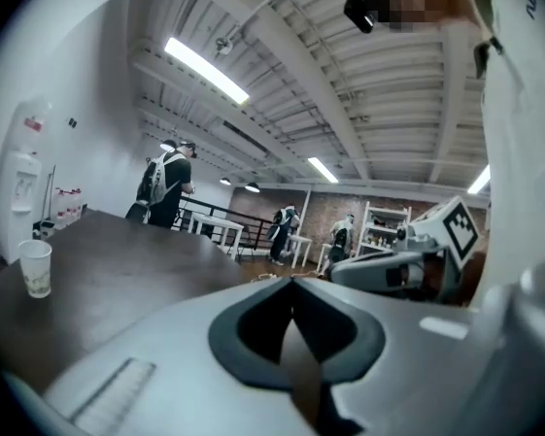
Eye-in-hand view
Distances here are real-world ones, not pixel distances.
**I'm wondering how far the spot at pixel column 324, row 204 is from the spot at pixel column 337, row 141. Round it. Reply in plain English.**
Straight-line distance, the spot at pixel column 337, row 141 to the spot at pixel column 324, row 204: 199 cm.

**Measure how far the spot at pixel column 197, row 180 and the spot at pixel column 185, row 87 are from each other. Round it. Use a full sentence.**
The real-world distance between the spot at pixel column 197, row 180 and the spot at pixel column 185, row 87 is approximately 325 cm.

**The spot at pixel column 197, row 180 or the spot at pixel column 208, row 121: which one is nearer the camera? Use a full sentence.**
Comparing how far the spot at pixel column 197, row 180 and the spot at pixel column 208, row 121 are from the camera, the nearer is the spot at pixel column 208, row 121.

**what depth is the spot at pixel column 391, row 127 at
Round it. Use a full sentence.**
The spot at pixel column 391, row 127 is at a depth of 159 cm.

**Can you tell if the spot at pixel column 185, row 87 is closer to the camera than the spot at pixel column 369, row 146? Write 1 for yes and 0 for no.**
1

